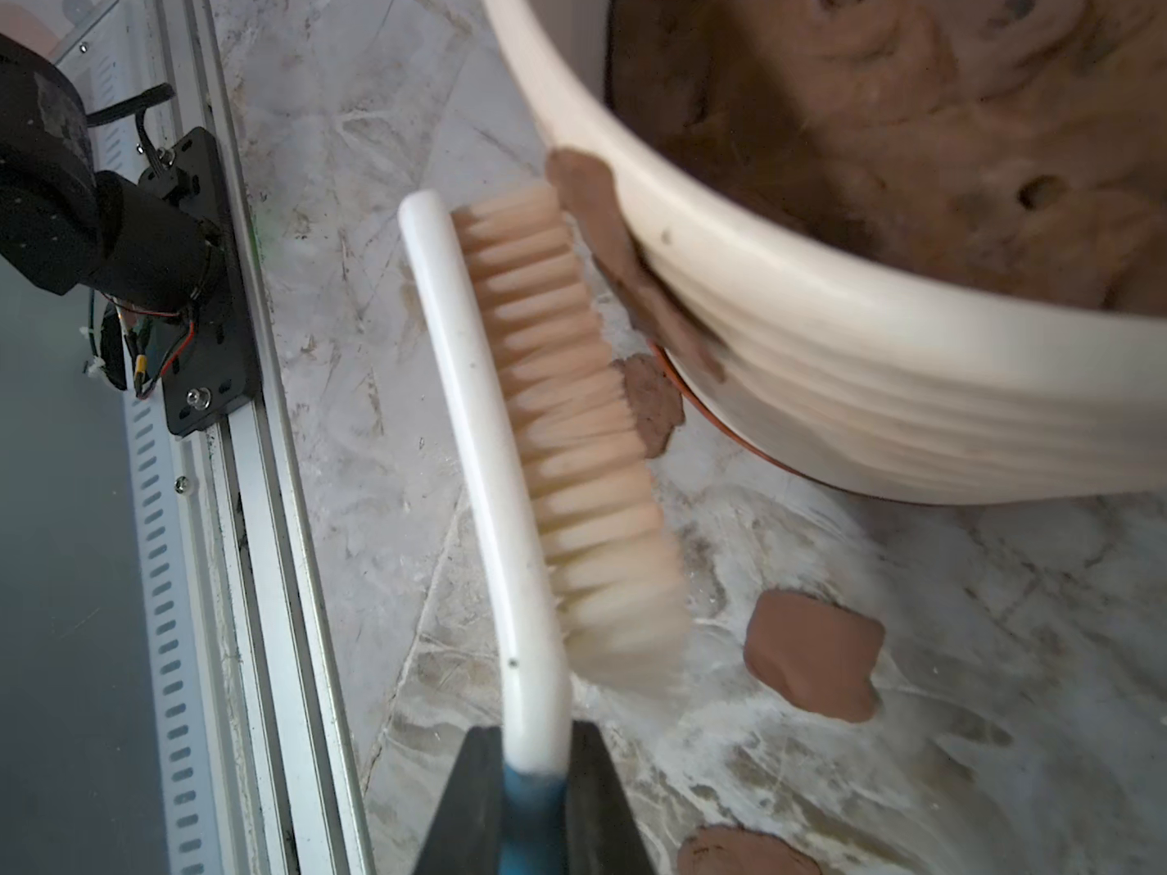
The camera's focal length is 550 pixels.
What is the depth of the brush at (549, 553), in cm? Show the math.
Physical size ≈ 3.1 cm
Endpoints: (483, 563), (670, 536)
Apparent size = √((670 - 483)² + (563 - 536)²) = 189 px
Depth = focal length · physical size / apparent size = 550 · 3.1 / 189 = 9.0 cm
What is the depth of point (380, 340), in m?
0.306
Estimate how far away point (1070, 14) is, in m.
0.107
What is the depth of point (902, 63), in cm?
12.0
